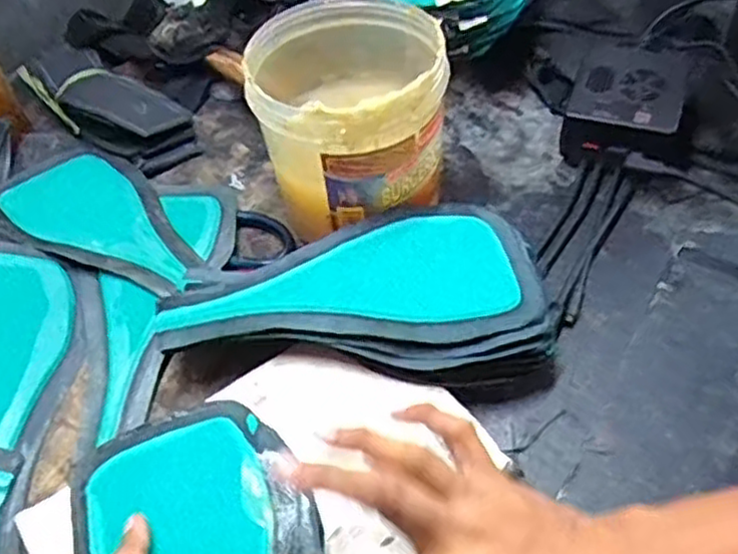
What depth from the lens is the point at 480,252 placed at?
435mm

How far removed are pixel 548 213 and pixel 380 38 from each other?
6.54 inches

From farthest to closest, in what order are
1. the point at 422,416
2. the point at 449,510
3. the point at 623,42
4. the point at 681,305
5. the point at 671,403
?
the point at 623,42
the point at 681,305
the point at 671,403
the point at 422,416
the point at 449,510

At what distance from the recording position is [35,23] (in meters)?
0.653

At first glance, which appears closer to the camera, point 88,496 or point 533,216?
point 88,496

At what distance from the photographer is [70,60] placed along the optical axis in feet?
2.047

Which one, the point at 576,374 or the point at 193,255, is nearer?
the point at 576,374

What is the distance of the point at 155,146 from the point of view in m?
0.575

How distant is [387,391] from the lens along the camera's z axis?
410mm

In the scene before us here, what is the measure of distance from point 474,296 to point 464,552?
15.4 centimetres

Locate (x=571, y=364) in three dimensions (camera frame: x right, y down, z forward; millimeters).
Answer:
(118, 51, 427)

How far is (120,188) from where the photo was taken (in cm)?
53.6

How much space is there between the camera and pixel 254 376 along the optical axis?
0.421 meters

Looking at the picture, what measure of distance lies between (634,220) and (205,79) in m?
0.364

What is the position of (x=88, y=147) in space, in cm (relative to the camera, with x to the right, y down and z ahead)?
(-22.3, -10.3, 57.9)

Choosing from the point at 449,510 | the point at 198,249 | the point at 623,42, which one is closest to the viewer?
the point at 449,510

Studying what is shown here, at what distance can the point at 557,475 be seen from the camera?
15.17 inches

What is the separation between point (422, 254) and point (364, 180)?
0.183ft

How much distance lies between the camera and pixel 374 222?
45.0cm

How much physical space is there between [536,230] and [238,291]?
20.8cm

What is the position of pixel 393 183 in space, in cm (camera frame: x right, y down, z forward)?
(1.5, -5.7, 44.1)

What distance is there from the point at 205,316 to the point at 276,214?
0.140 metres
